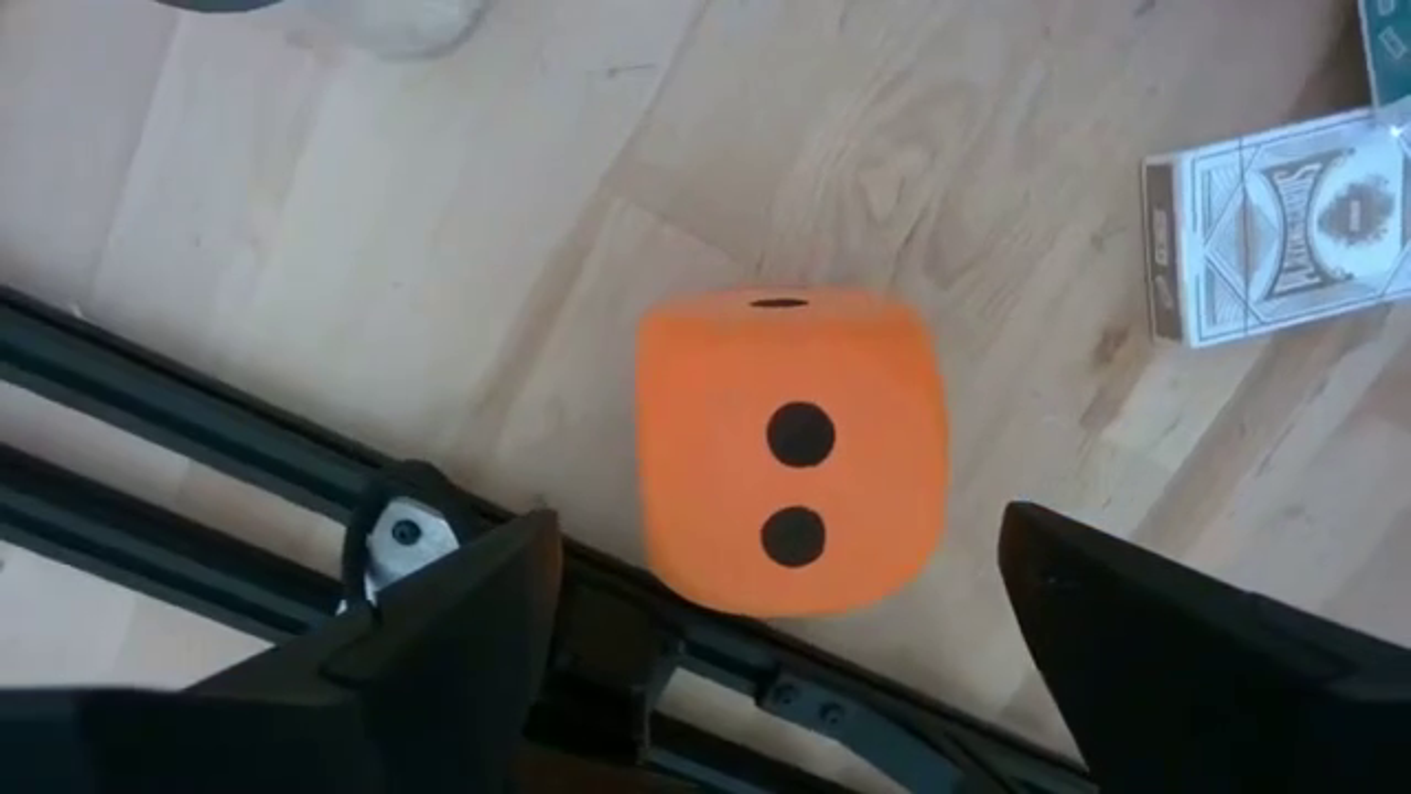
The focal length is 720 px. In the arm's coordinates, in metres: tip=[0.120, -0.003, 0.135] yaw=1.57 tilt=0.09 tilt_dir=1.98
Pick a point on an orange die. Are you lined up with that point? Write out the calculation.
Orange die: pixel (790, 404)
Going straight down, the gripper lands at: (730, 398)
Gap right in the picture: about 0.015 m
Gap up in the picture: about -0.001 m
Picture right, in the arm's axes = (cos(yaw), sin(yaw)) = (cos(1.57), sin(1.57)) = (0.001, 1.000)
Picture up, in the arm's axes = (-sin(yaw), cos(yaw)) = (-1.000, 0.001)
Move = gap right * picture right + gap up * picture up = 0.015 * (0.001, 1.000) + (-0.001) * (-1.000, 0.001) = (0.001, 0.015) m
Goal = tip + move = (0.120, -0.003) + (0.001, 0.015) = (0.121, 0.012) m
Distance to move = sqrt(0.001^2 + 0.015^2) = 0.015 m
Lined up (within 0.02 m)? 0.015 < 0.02, so yes
